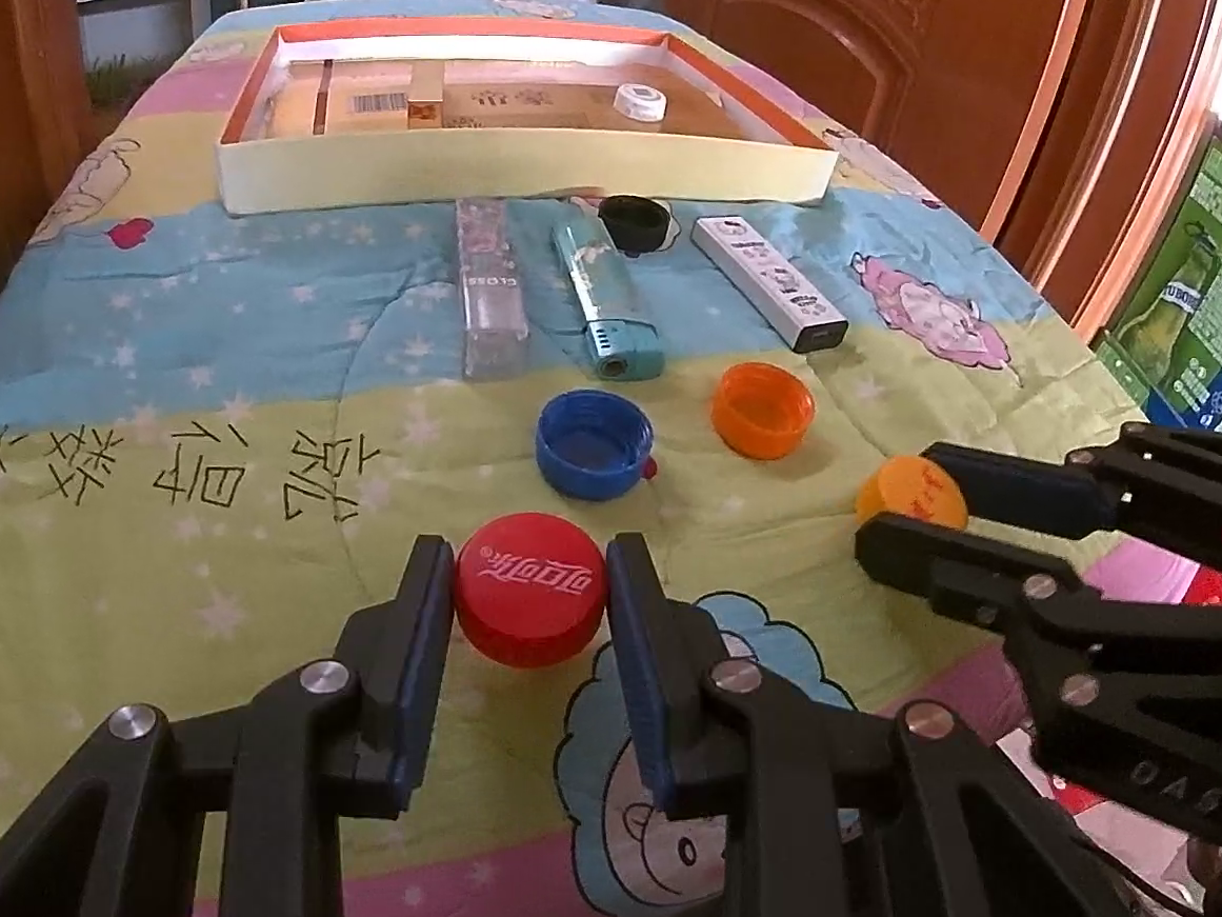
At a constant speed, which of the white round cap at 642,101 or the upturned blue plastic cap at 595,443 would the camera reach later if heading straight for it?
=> the white round cap
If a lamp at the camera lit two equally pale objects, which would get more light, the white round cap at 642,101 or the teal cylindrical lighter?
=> the teal cylindrical lighter
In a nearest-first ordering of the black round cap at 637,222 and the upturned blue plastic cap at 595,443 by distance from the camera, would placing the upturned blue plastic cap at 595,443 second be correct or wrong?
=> wrong
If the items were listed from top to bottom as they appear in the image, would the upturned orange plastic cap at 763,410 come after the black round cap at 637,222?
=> yes
